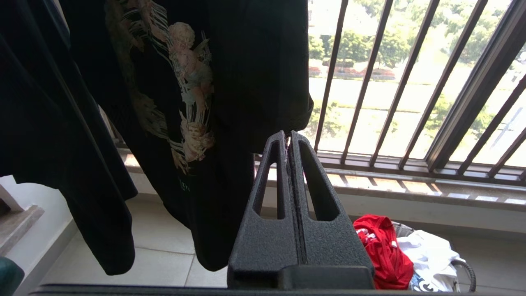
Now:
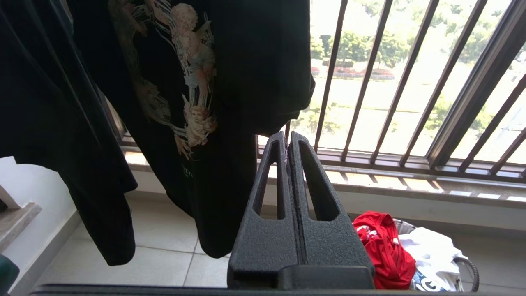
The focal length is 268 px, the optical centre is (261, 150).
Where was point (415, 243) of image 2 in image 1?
[413, 245]
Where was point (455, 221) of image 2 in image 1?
[453, 223]
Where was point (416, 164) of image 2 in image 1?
[415, 167]
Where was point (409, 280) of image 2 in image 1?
[406, 283]
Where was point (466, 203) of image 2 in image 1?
[464, 206]
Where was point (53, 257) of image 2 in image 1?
[55, 258]
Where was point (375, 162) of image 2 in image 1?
[374, 164]
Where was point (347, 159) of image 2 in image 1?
[346, 162]
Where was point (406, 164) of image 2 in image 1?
[405, 167]
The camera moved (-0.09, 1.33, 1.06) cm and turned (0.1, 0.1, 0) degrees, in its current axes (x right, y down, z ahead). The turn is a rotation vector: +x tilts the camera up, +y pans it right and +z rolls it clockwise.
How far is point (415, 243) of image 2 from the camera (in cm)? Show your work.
In image 1: (413, 245)
Lens distortion: small
With the camera's turn undone = (413, 245) rotated by (-0.1, -0.1, 0) degrees = (412, 245)
Shift in x = 412 - 415 = -3 px, too small to triangulate
Depth by eye ≈ 83.4 cm
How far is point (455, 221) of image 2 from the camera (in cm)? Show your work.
In image 1: (453, 223)
Lens distortion: small
With the camera's turn undone = (453, 223) rotated by (-0.1, -0.1, 0) degrees = (452, 223)
Shift in x = 452 - 455 = -3 px, too small to triangulate
Depth by eye ≈ 118.8 cm
